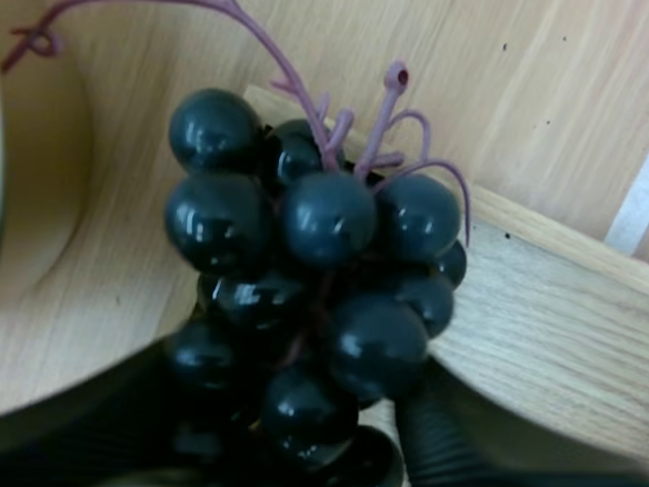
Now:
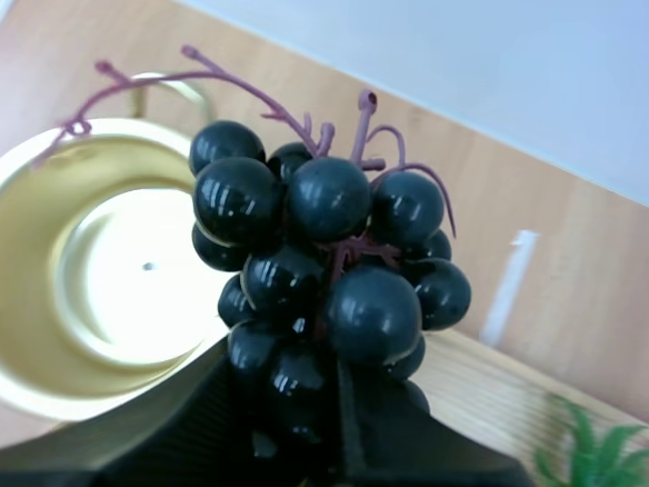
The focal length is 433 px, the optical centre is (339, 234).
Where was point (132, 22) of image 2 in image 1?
out of view
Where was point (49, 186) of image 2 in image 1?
out of view
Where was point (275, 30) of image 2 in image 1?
out of view
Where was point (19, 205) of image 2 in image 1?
out of view
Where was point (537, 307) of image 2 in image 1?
out of view
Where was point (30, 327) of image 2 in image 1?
out of view
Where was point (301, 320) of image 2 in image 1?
moved
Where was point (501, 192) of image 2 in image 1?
out of view
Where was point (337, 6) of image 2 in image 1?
out of view
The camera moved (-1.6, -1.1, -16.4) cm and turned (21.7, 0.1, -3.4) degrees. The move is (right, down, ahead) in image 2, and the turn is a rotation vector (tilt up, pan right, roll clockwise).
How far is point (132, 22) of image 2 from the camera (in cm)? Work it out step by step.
In image 1: out of view, so can't triangulate
Depth ≈ 33.2 cm
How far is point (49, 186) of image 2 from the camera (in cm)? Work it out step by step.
In image 1: out of view, so can't triangulate
Depth ≈ 24.7 cm
